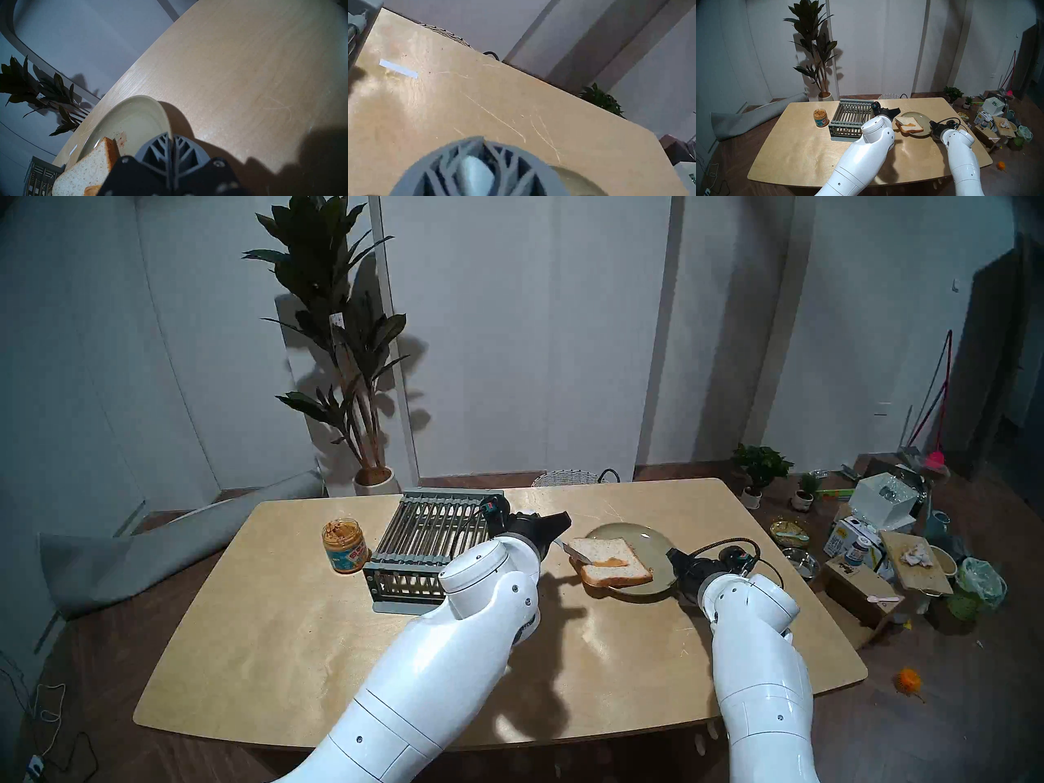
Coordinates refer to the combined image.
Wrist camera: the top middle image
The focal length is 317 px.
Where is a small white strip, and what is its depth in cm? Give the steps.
Position in the image: (397, 69)
Endpoints: (379, 61), (418, 76)
Apparent span = √((418 − 379)² + (76 − 61)²) = 42 px
Real span ≈ 4.4 cm
Depth = focal length × real span / apparent span = 317 × 4.4 / 42 = 33.2 cm
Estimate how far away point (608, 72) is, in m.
2.193
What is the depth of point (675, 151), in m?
2.357
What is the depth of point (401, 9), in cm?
184.7
